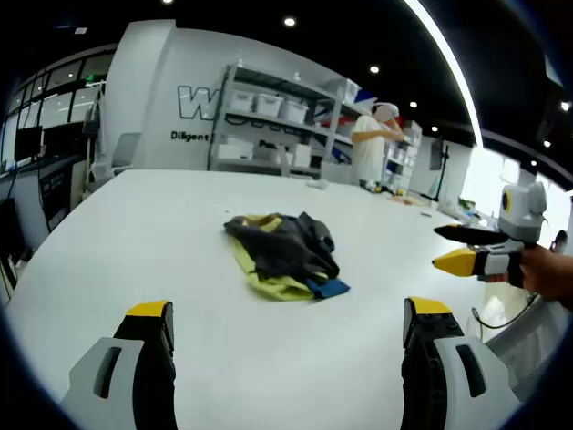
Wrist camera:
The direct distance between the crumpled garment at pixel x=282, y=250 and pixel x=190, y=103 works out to two hundred sixty centimetres.
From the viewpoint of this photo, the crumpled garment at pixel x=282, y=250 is thirty centimetres away.
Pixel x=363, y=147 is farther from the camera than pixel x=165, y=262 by one hundred thirty-nine centimetres.
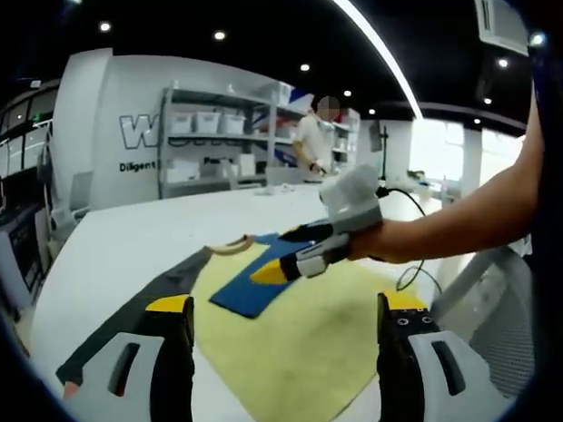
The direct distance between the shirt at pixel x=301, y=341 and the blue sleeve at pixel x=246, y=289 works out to fourteen centimetres.
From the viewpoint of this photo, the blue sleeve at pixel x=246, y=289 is thirty-one centimetres away.
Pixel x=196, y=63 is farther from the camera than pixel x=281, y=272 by one hundred eighty-five centimetres.
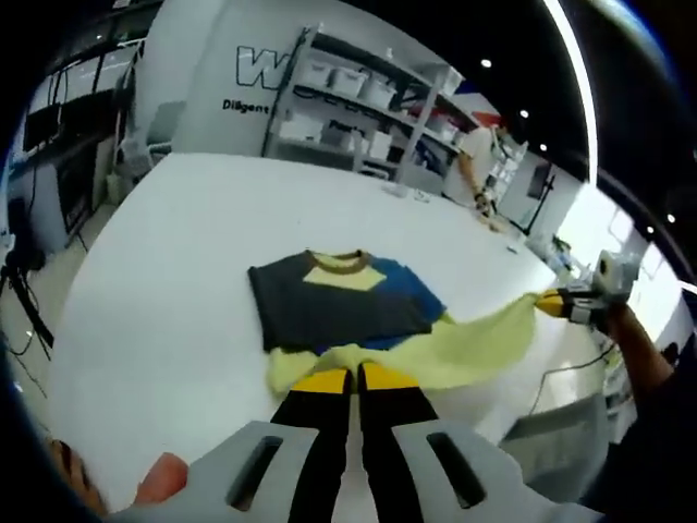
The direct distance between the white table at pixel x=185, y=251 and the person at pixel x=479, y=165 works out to one hundred eighty-five centimetres.
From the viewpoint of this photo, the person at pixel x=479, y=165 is one hundred forty-eight centimetres away.
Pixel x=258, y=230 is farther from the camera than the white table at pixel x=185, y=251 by thirteen centimetres.
